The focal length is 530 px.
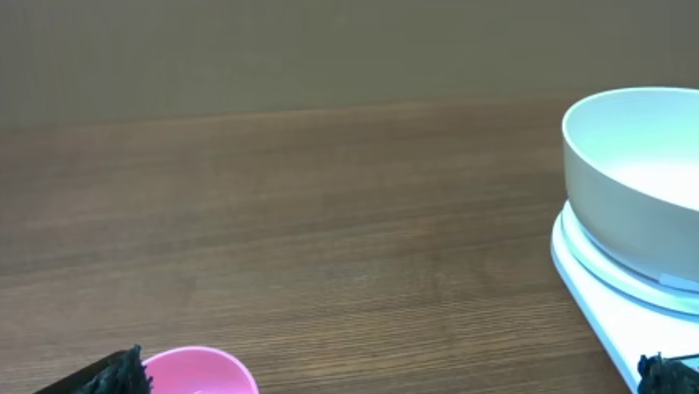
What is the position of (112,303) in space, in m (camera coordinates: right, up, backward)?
(-0.152, -0.069, -0.358)

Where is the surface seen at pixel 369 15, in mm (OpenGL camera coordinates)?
(23, 193, -563)

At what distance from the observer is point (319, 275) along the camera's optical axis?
1.197ft

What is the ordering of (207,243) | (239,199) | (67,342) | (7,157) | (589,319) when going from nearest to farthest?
(589,319) → (67,342) → (207,243) → (239,199) → (7,157)

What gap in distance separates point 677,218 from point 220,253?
11.68 inches

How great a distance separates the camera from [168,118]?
0.61m

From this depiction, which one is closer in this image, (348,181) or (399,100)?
(348,181)

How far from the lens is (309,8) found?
557 mm

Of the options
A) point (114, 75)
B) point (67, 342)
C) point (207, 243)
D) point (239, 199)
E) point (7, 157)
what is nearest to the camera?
point (67, 342)

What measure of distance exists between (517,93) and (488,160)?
172 millimetres

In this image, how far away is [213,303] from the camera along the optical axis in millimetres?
350

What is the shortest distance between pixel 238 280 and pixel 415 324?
12.6 centimetres

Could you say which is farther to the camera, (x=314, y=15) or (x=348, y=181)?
(x=314, y=15)

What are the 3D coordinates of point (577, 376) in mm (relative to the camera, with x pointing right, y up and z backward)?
(125, -99, -277)

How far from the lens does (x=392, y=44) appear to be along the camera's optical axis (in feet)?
1.91

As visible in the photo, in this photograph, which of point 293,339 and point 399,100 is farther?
point 399,100

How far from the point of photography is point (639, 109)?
0.35 metres

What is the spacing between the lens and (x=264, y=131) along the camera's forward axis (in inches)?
22.31

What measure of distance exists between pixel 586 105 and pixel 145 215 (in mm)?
345

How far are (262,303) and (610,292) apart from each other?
0.704ft

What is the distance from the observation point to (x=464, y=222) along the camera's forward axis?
40.4 centimetres

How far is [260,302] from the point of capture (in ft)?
1.14

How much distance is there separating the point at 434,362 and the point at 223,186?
25.9 centimetres
